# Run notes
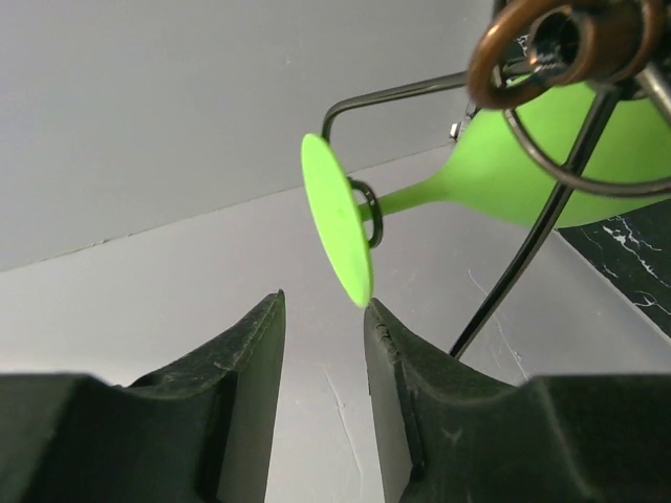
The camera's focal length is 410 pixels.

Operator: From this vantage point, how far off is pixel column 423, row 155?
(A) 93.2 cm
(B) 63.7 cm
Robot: (B)
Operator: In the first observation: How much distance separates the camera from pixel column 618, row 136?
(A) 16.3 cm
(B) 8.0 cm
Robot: (A)
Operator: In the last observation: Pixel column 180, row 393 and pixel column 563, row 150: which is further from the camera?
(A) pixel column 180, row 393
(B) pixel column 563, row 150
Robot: (B)
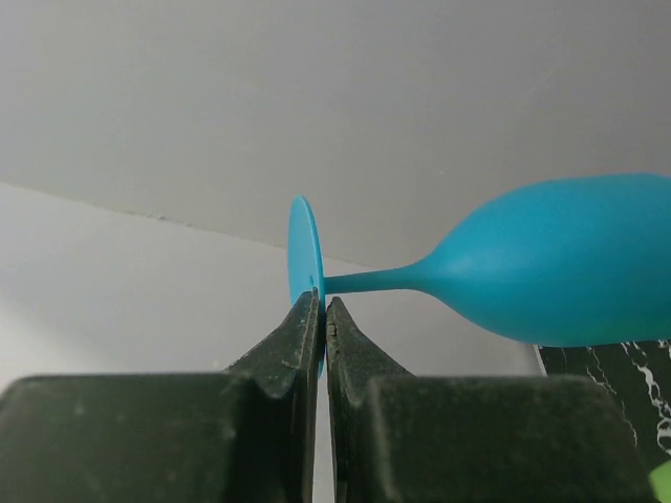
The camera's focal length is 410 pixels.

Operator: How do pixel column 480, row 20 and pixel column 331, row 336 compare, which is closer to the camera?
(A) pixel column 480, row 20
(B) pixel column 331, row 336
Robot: (B)
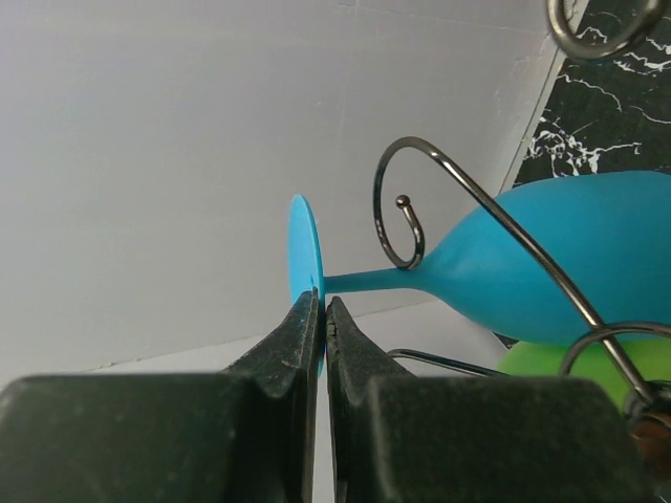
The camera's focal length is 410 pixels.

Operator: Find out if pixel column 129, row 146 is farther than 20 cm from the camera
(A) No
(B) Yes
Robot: (B)
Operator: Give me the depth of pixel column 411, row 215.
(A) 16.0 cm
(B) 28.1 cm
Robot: (A)
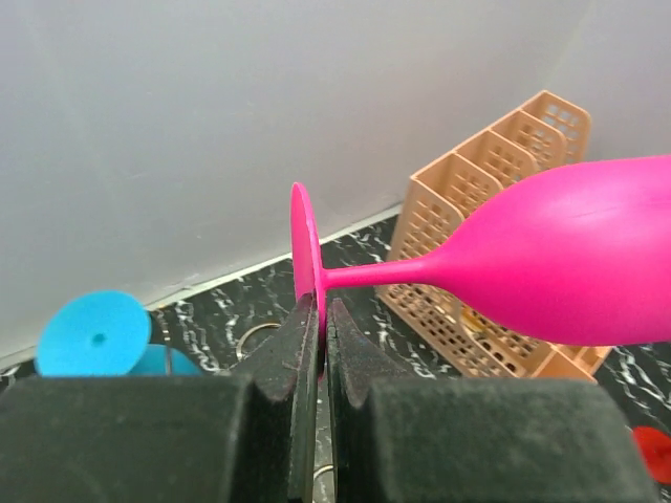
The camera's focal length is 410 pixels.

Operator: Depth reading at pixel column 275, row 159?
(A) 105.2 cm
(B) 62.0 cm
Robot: (B)
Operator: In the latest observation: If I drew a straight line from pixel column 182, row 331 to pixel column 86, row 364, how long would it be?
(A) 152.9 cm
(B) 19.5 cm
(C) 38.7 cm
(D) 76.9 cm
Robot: (C)
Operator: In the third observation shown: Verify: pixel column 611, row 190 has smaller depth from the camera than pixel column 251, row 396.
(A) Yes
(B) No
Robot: (B)
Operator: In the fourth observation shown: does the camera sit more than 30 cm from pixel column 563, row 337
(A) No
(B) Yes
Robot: (A)
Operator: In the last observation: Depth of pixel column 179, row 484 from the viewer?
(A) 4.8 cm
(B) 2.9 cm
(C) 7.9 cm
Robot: (B)
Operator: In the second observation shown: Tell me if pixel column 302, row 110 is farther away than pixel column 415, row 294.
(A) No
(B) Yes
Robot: (A)
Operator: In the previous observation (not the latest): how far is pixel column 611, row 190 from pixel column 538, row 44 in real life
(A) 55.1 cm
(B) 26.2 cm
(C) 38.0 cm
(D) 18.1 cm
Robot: (C)
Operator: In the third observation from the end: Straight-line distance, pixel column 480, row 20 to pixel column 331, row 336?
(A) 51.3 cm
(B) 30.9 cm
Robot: (B)
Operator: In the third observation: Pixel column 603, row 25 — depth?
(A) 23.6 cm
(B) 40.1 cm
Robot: (B)
